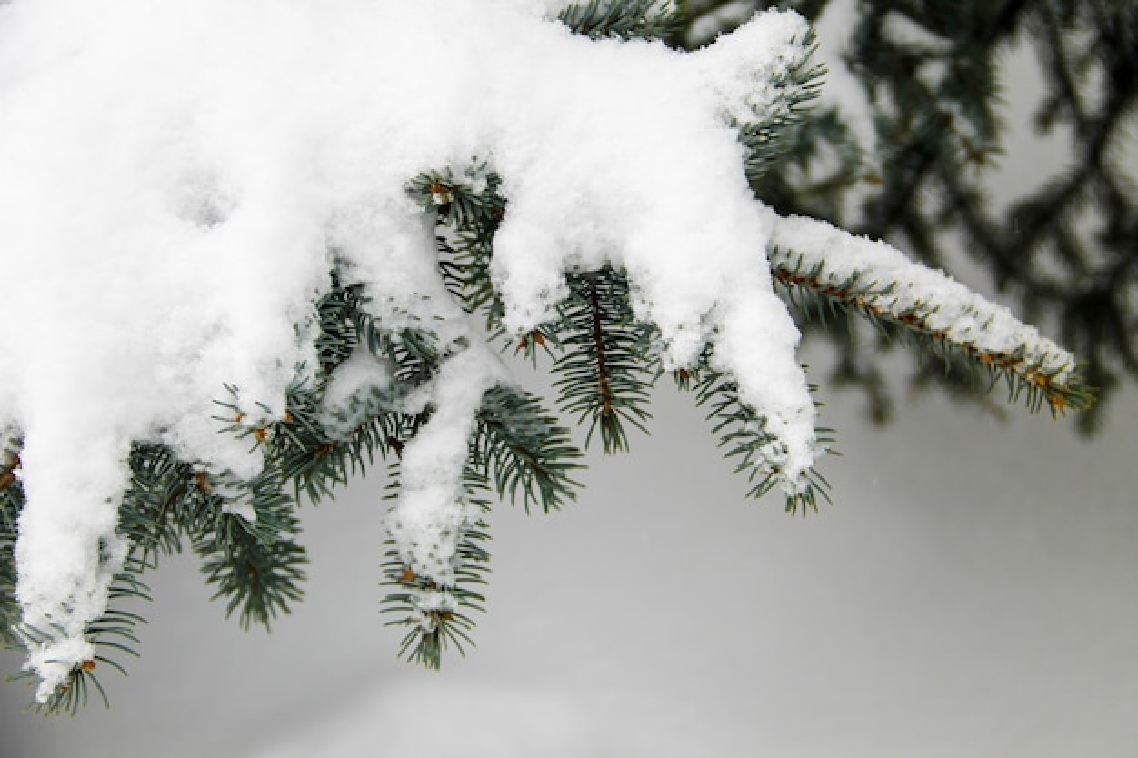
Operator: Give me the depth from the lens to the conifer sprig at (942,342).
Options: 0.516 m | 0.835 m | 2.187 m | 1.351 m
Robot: 0.516 m
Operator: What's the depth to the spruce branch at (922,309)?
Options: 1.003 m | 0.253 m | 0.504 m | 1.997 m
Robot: 0.504 m
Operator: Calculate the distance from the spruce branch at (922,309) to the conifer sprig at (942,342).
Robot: 0.020 m.
